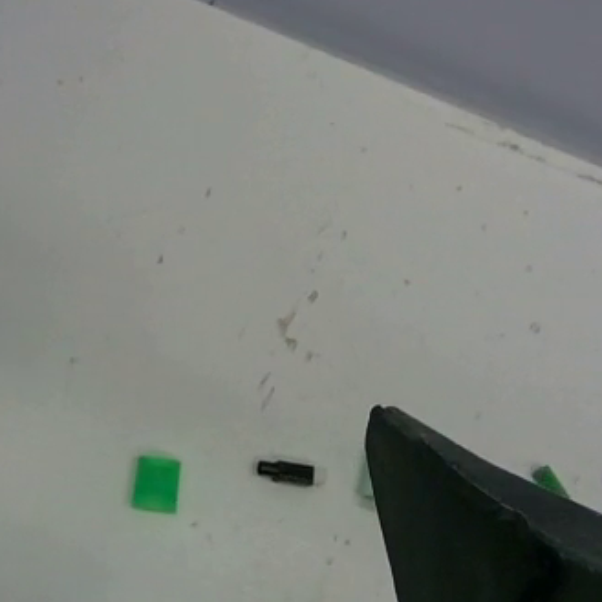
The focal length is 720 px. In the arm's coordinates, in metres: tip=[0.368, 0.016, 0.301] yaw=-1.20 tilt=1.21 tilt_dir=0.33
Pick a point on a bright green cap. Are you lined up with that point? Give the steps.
Bright green cap: at (156, 483)
Going straight down, the gripper lands at: (124, 522)
Error right in the image ~ 0.018 m
Error up in the image ~ 0.022 m
Image right, in the arm's axes = (cos(yaw), sin(yaw)) = (cos(-1.20), sin(-1.20)) = (0.362, -0.932)
Image up, in the arm's axes = (-sin(yaw), cos(yaw)) = (0.932, 0.362)
Move = error right * image right + error up * image up = 0.018 * (0.362, -0.932) + 0.022 * (0.932, 0.362) = (0.027, -0.009) m
Goal = tip + move = (0.368, 0.016) + (0.027, -0.009) = (0.395, 0.007) m
Distance to move = sqrt(0.027**2 + (-0.009)**2) = 0.028 m
Lined up (within 0.02 m)? 0.028 >= 0.02, so no
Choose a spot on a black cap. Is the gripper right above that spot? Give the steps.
Black cap: at (284, 471)
Going straight down, the gripper lands at: (124, 522)
Error right in the image ~ 0.096 m
Error up in the image ~ 0.030 m
Image right, in the arm's axes = (cos(yaw), sin(yaw)) = (cos(-1.20), sin(-1.20)) = (0.362, -0.932)
Image up, in the arm's axes = (-sin(yaw), cos(yaw)) = (0.932, 0.362)
Move = error right * image right + error up * image up = 0.096 * (0.362, -0.932) + 0.030 * (0.932, 0.362) = (0.063, -0.079) m
Goal = tip + move = (0.368, 0.016) + (0.063, -0.079) = (0.431, -0.063) m
Distance to move = sqrt(0.063**2 + (-0.079)**2) = 0.101 m
Lined up (within 0.02 m)? 0.101 >= 0.02, so no
